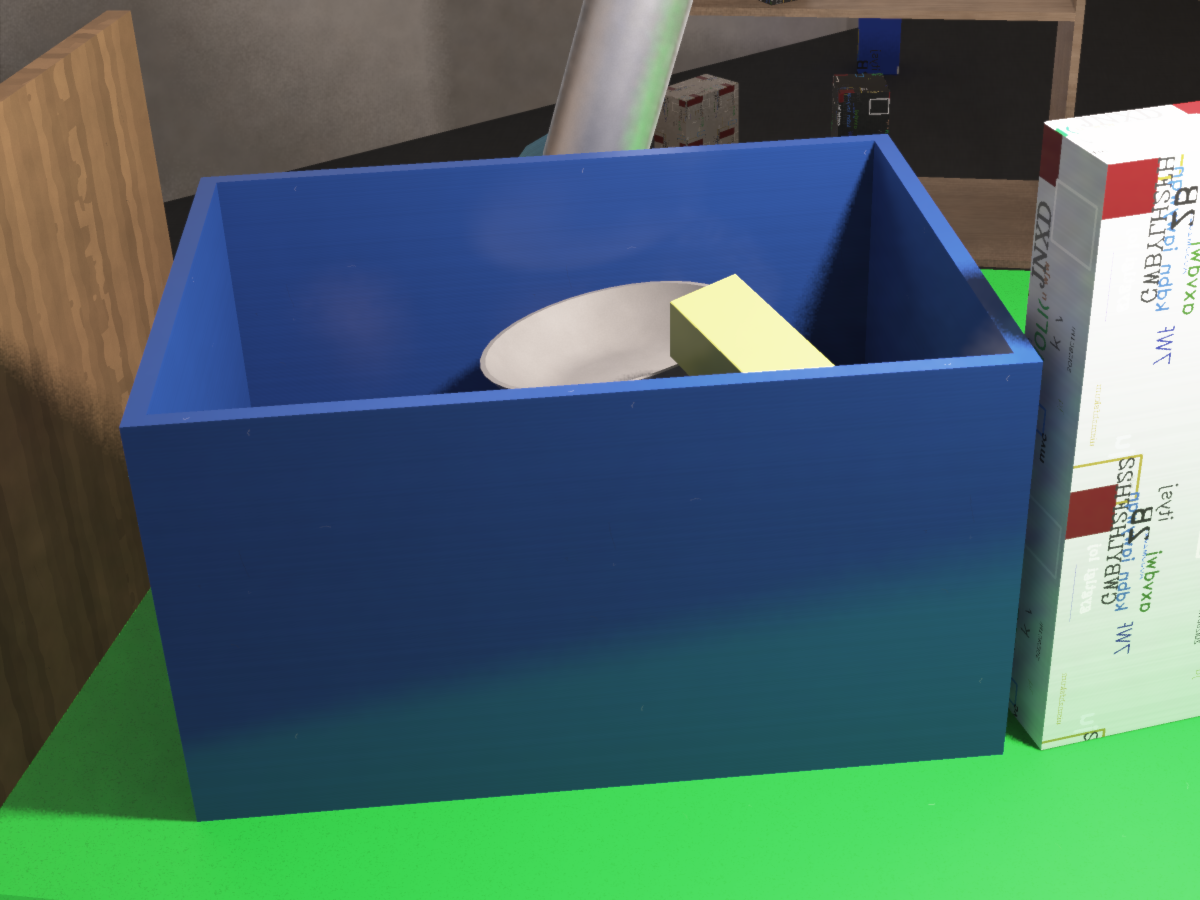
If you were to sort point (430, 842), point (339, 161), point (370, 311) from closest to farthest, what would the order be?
point (430, 842)
point (370, 311)
point (339, 161)

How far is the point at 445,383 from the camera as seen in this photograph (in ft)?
3.495

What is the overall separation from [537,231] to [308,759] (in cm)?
35.0

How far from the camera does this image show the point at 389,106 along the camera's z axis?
11.395 ft

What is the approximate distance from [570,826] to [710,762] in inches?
3.02

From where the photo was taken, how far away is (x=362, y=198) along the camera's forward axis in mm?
1002

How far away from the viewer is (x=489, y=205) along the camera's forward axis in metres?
1.011

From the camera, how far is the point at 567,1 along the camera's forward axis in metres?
3.615

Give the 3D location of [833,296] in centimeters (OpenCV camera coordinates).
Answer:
(14.2, -9.4, 105.8)

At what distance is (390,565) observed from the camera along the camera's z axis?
0.783 metres

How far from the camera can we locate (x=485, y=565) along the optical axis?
788 millimetres

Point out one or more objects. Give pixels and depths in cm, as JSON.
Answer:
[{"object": "bowl", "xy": [590, 339], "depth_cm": 101.1}]

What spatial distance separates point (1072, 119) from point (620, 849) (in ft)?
1.287

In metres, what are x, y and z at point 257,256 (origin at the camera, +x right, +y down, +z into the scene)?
(-0.200, -0.113, 1.014)

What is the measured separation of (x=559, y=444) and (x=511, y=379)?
211 mm

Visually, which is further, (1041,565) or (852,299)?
(852,299)

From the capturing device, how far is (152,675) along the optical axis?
37.48 inches

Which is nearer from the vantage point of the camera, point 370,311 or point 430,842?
point 430,842
